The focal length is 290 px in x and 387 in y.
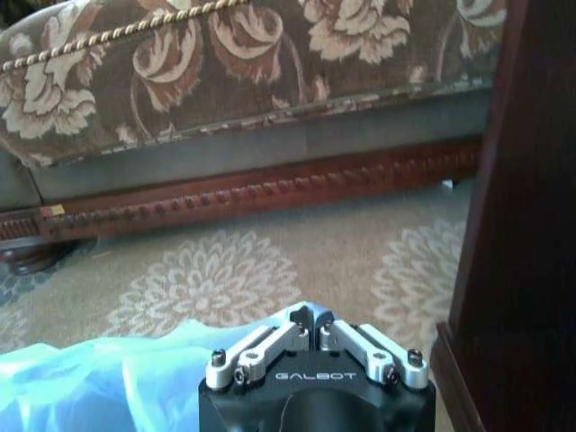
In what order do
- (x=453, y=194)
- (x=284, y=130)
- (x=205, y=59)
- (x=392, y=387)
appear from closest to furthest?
(x=392, y=387) < (x=205, y=59) < (x=284, y=130) < (x=453, y=194)

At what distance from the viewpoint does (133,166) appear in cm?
69.5

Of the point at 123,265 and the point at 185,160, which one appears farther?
the point at 123,265

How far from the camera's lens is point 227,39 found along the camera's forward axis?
1.753 ft

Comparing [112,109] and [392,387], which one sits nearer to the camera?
[392,387]

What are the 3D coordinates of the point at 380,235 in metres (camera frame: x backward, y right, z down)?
(-0.760, 0.232, 0.027)

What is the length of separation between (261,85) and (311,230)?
35.2 centimetres

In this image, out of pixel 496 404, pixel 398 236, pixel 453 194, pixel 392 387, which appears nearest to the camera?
pixel 392 387

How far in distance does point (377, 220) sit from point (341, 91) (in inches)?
13.27

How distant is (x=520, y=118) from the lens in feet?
1.002

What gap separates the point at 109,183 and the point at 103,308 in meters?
0.229

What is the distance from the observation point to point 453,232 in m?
0.734

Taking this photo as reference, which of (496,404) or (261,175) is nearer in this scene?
(496,404)

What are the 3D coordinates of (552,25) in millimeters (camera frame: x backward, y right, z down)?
(-268, 240, -135)

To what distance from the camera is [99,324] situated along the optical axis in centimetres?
66.9

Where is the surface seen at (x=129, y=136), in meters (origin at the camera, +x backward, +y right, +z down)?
(-0.585, -0.326, -0.128)

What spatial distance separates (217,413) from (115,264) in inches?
32.94

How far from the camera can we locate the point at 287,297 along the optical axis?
656mm

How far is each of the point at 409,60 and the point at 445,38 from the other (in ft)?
0.232

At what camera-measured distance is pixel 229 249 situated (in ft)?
2.611

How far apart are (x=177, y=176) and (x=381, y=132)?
1.634ft

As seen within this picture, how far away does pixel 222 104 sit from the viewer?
56.5cm

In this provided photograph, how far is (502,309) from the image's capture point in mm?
418
